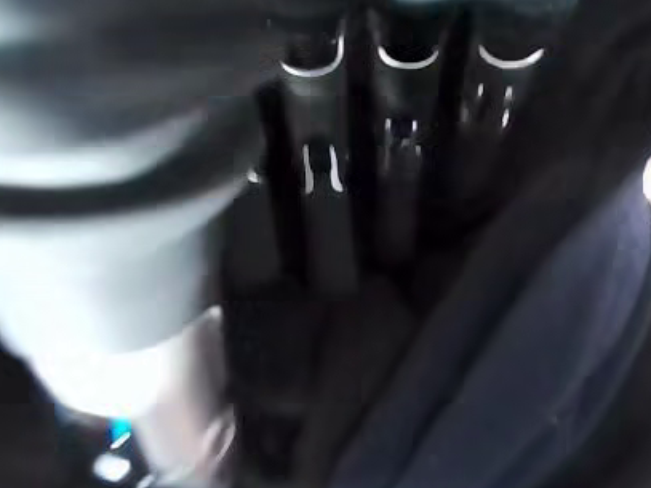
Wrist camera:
- Let me know the depth of point 71,298.
A) 77 mm B) 54 mm
- A
- How far does point 99,351 lie from the point of view of this shot?
A) 88 mm B) 757 mm C) 180 mm D) 369 mm
- A
- How far is point 514,111 from where the picture was taken?
A) 52 mm B) 153 mm C) 89 mm
- C
- So how far away from us is point 173,71 in this picture?
A) 38 mm B) 90 mm C) 58 mm
- C
- Tell me the distance from the viewpoint to point 211,160.
A) 69 mm B) 127 mm
- A
- Report the depth value at point 178,325.
A) 25 mm B) 93 mm C) 48 mm D) 181 mm
- B
